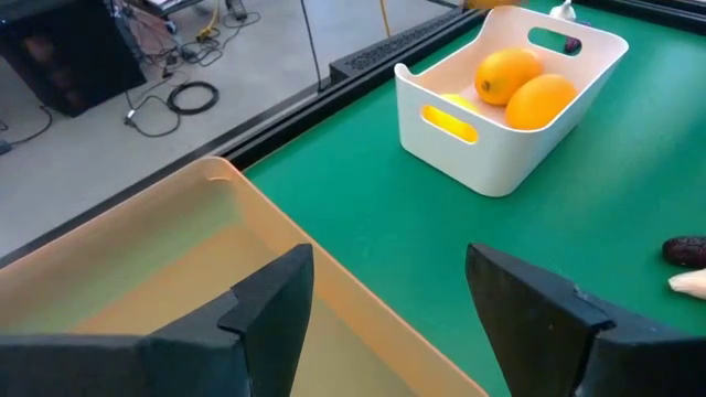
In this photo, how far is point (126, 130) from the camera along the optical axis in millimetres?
1811

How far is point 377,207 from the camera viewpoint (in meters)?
0.32

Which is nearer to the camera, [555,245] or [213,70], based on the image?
[555,245]

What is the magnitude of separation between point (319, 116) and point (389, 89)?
0.328ft

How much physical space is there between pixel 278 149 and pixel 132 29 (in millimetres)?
2682

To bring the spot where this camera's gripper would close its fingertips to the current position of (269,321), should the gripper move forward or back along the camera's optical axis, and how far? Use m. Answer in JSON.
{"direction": "back", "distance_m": 0.039}

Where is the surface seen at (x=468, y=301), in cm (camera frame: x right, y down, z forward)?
(8.1, 7.2, 25.6)

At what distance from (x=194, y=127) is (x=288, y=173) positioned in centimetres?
167.4

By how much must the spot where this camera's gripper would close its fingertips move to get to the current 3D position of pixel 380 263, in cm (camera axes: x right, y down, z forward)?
(0.9, 2.9, 17.1)

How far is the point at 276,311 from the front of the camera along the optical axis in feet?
0.24

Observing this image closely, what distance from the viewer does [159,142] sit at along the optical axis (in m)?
1.74

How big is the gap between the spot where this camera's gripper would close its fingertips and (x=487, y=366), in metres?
0.16

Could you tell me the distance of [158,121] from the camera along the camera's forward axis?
1.85 m

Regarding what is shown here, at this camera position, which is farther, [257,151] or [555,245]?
[257,151]

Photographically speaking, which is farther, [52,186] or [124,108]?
[124,108]

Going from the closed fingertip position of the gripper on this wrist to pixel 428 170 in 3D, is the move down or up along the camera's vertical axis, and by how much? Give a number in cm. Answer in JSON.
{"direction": "up", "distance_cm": 4.9}

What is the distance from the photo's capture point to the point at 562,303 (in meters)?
0.07

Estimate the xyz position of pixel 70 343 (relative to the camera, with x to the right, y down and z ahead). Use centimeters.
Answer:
(-2.9, 1.4, 3.6)

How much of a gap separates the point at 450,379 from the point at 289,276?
13.1cm

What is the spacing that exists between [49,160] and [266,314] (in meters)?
2.19

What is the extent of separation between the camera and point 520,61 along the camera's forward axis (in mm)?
355

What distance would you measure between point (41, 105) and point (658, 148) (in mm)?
2683

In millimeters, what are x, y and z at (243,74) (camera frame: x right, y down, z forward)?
(-667, -754, 2110)

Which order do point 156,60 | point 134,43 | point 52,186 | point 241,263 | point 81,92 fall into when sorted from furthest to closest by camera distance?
point 156,60, point 134,43, point 81,92, point 52,186, point 241,263

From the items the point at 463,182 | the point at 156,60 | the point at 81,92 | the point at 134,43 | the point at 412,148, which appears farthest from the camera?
the point at 156,60

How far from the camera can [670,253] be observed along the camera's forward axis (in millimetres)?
262

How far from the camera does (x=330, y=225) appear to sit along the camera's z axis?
0.31m
